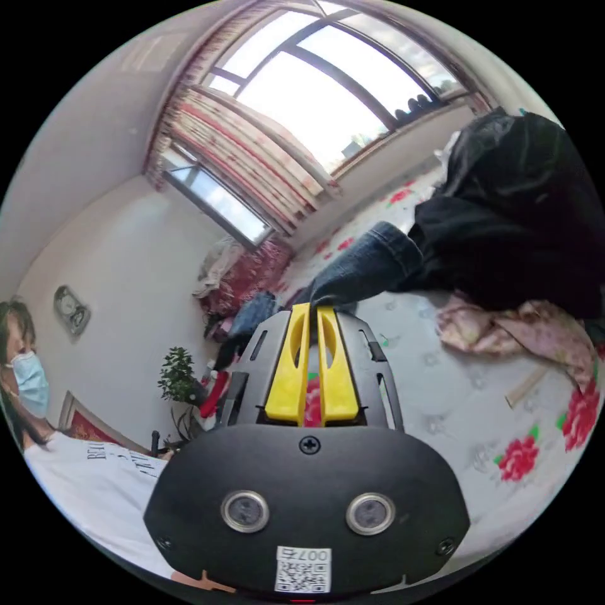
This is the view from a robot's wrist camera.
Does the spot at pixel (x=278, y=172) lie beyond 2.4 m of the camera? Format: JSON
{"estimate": false}
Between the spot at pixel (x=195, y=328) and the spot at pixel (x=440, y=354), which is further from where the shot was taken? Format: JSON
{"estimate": "spot at pixel (x=195, y=328)"}
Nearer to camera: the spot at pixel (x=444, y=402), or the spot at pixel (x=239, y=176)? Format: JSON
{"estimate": "spot at pixel (x=444, y=402)"}
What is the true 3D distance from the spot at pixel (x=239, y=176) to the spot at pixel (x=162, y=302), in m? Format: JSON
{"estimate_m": 1.44}
